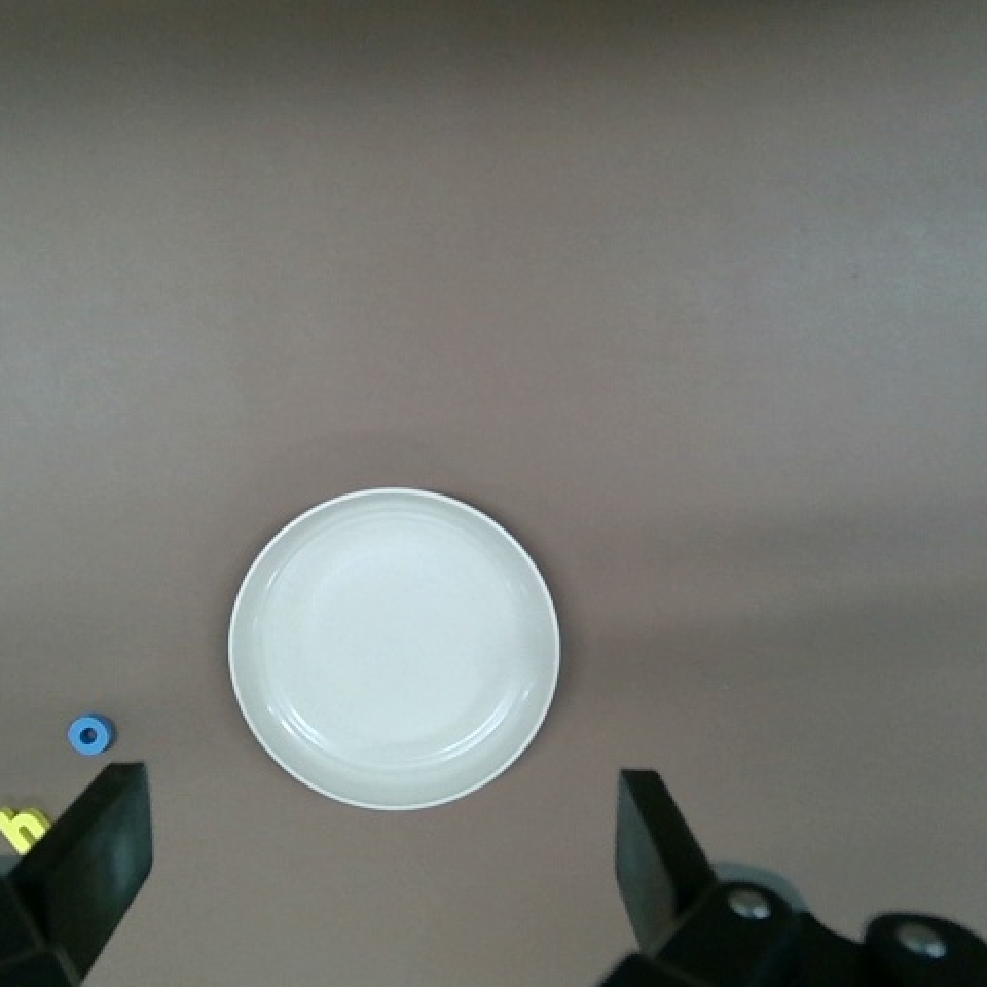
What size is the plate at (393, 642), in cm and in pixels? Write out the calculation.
Real span ≈ 19.9 cm
Opposite edges: (229, 648), (558, 648)
Span in the image = 558 − 229 = 329 px
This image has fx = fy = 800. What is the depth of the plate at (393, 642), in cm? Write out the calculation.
Distance from the camera = focal length × real span ÷ span in the image = 800 × 19.9 ÷ 329 = 48.4 cm
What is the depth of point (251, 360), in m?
0.483
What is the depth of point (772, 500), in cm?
49.2
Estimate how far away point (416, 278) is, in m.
0.478
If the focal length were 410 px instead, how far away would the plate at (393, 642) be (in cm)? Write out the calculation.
Distance from the camera = focal length × real span ÷ span in the image = 410 × 19.9 ÷ 329 = 24.8 cm
